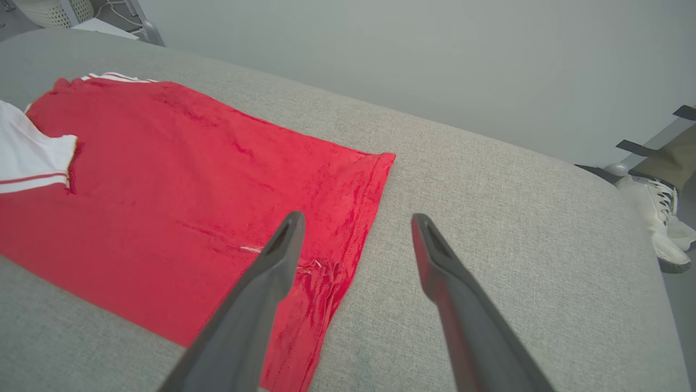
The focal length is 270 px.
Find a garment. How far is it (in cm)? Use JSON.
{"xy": [192, 175], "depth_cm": 27.6}
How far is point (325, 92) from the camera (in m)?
0.391
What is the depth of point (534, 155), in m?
0.365
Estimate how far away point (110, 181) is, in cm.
26.8
